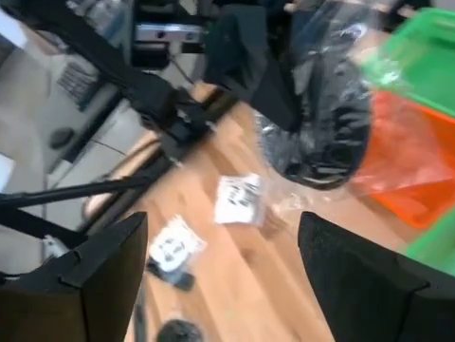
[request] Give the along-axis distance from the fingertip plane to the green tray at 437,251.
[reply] Looks like 16.1 centimetres.
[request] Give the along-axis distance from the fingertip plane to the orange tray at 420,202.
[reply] Looks like 22.0 centimetres.
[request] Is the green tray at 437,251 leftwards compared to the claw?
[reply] No.
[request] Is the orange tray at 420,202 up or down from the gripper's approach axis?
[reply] Move down.
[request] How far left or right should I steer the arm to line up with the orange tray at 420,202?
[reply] I'd say 24.8 centimetres right.
